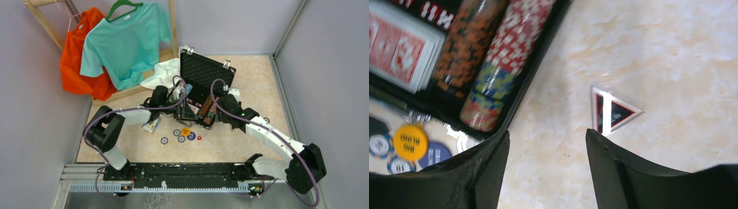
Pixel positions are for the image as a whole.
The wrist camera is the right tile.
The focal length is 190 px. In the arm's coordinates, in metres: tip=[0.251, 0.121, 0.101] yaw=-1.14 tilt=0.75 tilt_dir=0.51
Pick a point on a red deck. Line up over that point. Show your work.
Red deck: pixel (397, 48)
Where the gripper would land: (554, 113)
Error right in the image ≈ -0.170 m
Error up in the image ≈ 0.075 m
Image right, in the arm's axes = (cos(yaw), sin(yaw)) = (cos(-1.14), sin(-1.14)) = (0.418, -0.909)
Image up, in the arm's axes = (-sin(yaw), cos(yaw)) = (0.909, 0.418)
Move = error right · image right + error up · image up = -0.170 · (0.418, -0.909) + 0.075 · (0.909, 0.418) = (-0.003, 0.186) m
Target = tip + move = (0.251, 0.121) + (-0.003, 0.186) = (0.248, 0.307) m
Distance to move = √((-0.003)² + 0.186²) = 0.186 m
Lined up already (within 0.02 m)? 0.186 ≥ 0.02, so no
